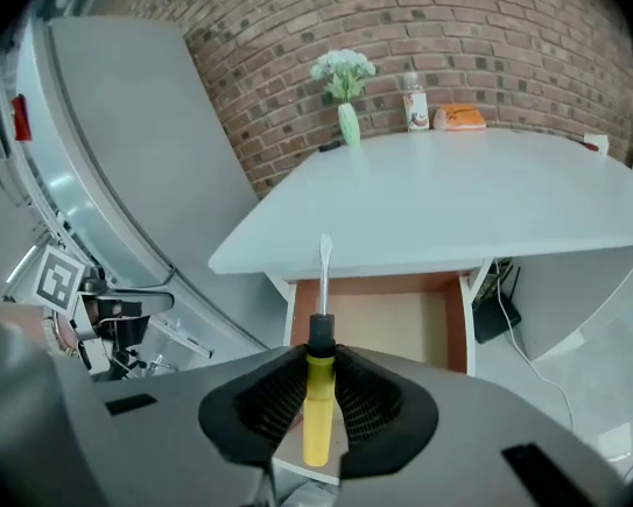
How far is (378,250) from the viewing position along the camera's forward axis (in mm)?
140

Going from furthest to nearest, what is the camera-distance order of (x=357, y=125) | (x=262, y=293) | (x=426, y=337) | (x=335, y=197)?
1. (x=262, y=293)
2. (x=357, y=125)
3. (x=426, y=337)
4. (x=335, y=197)

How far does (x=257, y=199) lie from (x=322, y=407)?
2.656 feet

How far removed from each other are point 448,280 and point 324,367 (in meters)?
0.267

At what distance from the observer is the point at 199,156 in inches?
19.10

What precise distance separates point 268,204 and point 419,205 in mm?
246

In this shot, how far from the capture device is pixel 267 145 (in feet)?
2.191

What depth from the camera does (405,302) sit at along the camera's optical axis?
1.050ft

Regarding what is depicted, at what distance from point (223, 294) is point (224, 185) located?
1.269ft

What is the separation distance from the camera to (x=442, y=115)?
15.46 inches

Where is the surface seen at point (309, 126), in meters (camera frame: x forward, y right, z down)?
(0.588, -0.029, -0.478)

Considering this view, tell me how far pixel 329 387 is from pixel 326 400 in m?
0.011

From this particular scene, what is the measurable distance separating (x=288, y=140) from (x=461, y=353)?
817mm

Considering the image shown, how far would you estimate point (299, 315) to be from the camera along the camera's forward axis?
0.312 m

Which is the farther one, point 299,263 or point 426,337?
point 426,337

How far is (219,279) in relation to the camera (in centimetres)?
53.2

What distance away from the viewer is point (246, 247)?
218 mm

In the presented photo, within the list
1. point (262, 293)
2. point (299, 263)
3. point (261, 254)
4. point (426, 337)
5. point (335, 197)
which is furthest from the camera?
point (262, 293)

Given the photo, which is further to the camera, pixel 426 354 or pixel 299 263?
pixel 426 354

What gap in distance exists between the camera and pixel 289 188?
1.139 feet

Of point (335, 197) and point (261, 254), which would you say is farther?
point (335, 197)

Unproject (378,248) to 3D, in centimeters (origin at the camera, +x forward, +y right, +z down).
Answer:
(14.2, 5.1, -0.4)

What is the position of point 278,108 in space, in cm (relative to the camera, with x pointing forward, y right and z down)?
(55.9, -14.7, -54.6)
